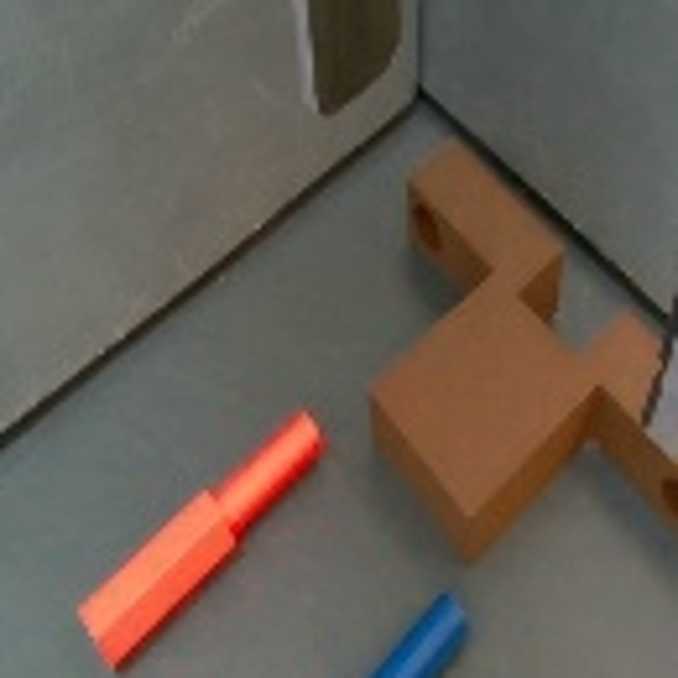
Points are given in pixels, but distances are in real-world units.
line length pixel (252, 633) to pixel (221, 539) = 2.9 centimetres
pixel (247, 232) vs pixel (252, 633) farther = pixel (247, 232)
viewer distance to pixel (440, 263) = 38.7 centimetres
farther from lens, pixel (221, 539) or pixel (106, 352) = pixel (106, 352)
